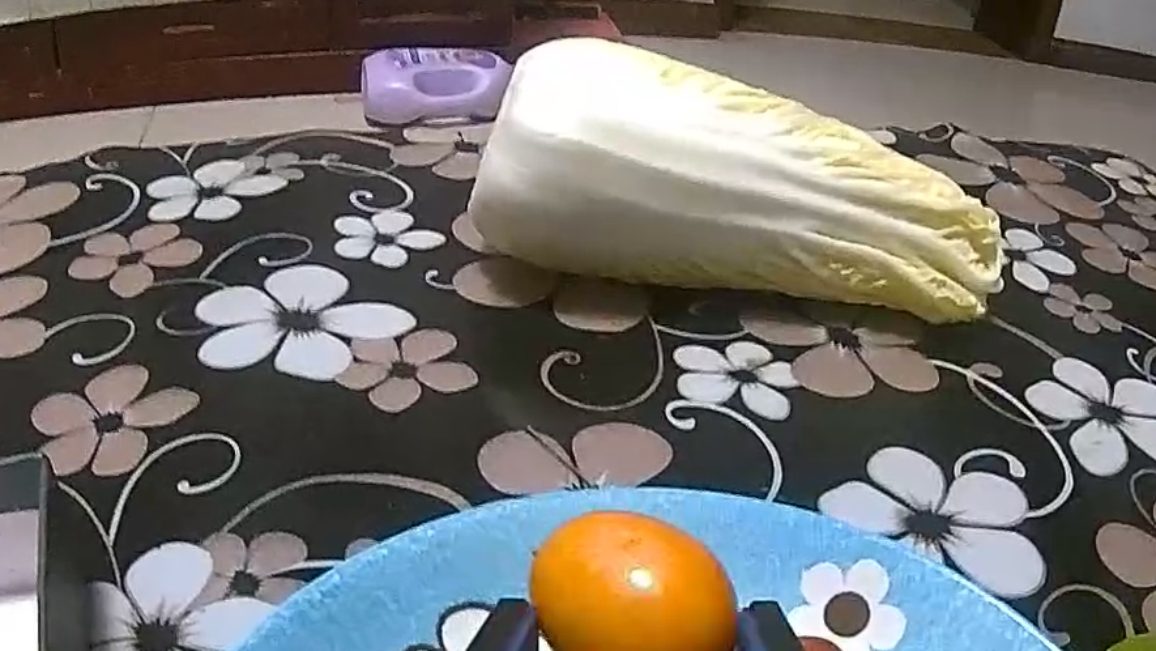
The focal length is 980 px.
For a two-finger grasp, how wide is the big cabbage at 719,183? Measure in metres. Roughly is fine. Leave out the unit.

0.07

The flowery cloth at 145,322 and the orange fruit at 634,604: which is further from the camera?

flowery cloth

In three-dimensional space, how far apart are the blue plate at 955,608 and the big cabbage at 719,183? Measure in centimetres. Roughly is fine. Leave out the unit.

17

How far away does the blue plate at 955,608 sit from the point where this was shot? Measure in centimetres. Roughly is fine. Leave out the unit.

22

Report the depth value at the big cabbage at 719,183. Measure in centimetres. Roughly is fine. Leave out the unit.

33

